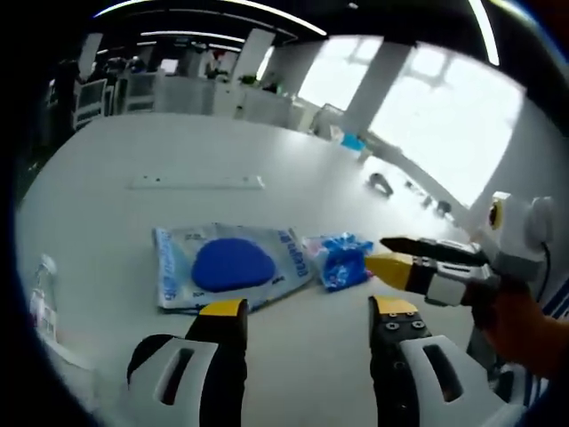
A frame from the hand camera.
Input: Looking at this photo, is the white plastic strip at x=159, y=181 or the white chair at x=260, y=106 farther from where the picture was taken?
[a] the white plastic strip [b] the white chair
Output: b
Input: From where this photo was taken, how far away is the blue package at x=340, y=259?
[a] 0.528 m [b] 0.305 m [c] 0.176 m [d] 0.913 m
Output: b
